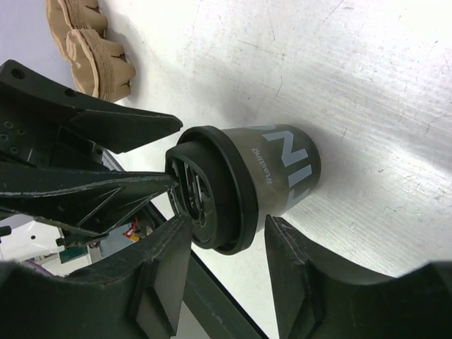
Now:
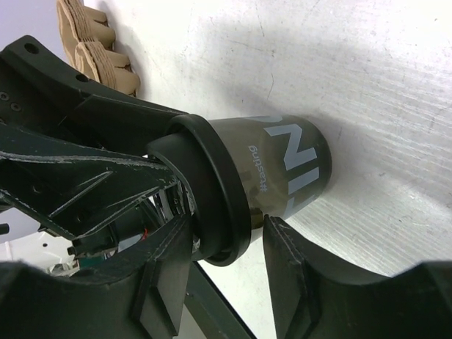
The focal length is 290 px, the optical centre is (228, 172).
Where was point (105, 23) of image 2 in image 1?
[96, 9]
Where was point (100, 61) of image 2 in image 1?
[96, 50]
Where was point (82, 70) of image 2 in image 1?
[74, 58]
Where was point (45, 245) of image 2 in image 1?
[33, 237]
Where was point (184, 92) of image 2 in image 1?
[186, 86]
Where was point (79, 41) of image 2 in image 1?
[72, 28]
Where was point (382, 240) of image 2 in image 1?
[378, 227]
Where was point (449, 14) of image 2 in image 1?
[447, 38]
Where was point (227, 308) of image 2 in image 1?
[222, 292]
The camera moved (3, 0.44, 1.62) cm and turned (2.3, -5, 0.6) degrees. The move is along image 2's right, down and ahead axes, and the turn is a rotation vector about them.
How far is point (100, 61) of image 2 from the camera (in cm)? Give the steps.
Match in image 1: (96, 50)
Lens distortion: small
Corrected for the turn = (96, 50) rotated by (-2.3, 5, -0.6) degrees = (126, 69)
Parallax in x = 126 - 100 = 26 px
Pixels from centre = 126 - 228 = -102 px
Depth = (focal length · move right - pixels from centre · move ahead) / parallax = (290 · 3 - (-102) · 1.62) / 26 = (870 - (-165.24)) / 26 = 1035.24 / 26 = 39.8 cm
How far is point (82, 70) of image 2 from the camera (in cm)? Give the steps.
Match in image 1: (74, 58)
Lens distortion: small
Corrected for the turn = (74, 58) rotated by (-2.3, 5, -0.6) degrees = (106, 77)
Parallax in x = 106 - 82 = 24 px
Pixels from centre = 106 - 228 = -122 px
Depth = (focal length · move right - pixels from centre · move ahead) / parallax = (290 · 3 - (-122) · 1.62) / 24 = (870 - (-197.64)) / 24 = 1067.64 / 24 = 44.5 cm
